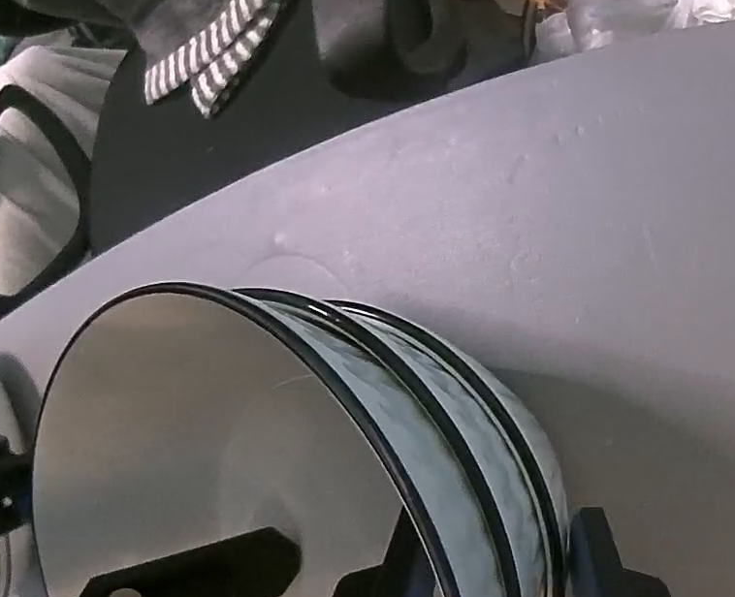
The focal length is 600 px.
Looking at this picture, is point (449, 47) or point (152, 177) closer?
point (449, 47)

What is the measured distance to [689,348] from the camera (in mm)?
136

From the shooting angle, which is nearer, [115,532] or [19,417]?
[115,532]

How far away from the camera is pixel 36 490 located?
0.380ft

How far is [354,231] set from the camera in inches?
7.67

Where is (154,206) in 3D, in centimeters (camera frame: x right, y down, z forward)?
(-22.8, -10.0, 60.4)

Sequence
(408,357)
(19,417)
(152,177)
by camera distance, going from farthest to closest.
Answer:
(152,177), (19,417), (408,357)

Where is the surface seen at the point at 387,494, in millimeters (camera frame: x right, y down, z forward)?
(4, 48, 141)

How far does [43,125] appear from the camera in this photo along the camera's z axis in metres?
0.660

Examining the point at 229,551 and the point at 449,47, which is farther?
the point at 449,47

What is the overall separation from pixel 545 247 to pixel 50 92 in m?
1.174

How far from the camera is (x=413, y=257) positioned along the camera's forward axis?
182 mm

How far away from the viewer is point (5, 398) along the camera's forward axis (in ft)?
1.008

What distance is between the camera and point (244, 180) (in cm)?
22.5

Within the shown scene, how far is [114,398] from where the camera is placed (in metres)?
0.121

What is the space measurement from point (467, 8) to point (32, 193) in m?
0.803

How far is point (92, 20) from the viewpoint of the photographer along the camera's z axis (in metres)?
0.605

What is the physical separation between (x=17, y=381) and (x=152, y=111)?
1.270ft

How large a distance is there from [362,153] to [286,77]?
1.216ft

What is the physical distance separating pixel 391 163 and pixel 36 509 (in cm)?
14.2

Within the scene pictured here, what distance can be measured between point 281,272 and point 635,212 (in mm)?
120

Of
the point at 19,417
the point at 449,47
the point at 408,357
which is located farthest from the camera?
the point at 449,47

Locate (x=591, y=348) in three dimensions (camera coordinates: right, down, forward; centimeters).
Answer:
(5.9, 1.3, 15.0)
